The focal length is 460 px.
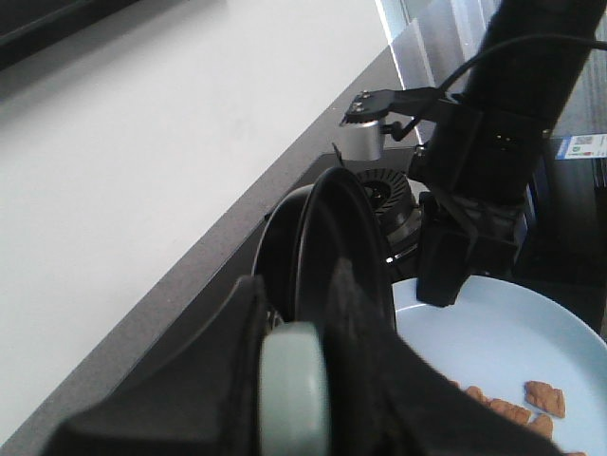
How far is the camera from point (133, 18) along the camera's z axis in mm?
606

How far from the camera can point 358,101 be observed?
0.957ft

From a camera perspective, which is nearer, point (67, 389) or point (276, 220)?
point (276, 220)

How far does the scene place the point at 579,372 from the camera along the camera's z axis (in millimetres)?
289

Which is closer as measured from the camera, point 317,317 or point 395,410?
point 395,410

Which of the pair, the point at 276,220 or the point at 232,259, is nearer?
the point at 276,220

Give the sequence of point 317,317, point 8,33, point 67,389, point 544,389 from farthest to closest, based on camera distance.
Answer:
point 67,389
point 8,33
point 544,389
point 317,317

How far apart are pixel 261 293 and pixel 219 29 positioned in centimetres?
68.0

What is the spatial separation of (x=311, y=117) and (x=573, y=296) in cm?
62.3

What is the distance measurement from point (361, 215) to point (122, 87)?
0.449 meters

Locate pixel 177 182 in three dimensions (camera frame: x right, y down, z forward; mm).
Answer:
(-181, -35, 666)

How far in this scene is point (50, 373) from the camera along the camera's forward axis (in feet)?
1.780

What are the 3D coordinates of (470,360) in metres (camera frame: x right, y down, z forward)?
(0.113, 0.104, 0.319)

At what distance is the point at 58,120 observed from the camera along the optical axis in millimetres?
539

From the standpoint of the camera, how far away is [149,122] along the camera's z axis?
0.628 meters

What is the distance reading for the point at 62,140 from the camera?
542 millimetres

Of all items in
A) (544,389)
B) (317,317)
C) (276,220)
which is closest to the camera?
(276,220)

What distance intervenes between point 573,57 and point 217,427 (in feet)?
0.866

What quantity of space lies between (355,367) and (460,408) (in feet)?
0.072

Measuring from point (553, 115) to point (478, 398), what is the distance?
0.179 metres

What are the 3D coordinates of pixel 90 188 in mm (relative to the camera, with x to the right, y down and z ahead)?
(-260, -22, 570)

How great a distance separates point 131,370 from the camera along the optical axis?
1.705 ft

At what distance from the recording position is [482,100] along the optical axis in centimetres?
26.4
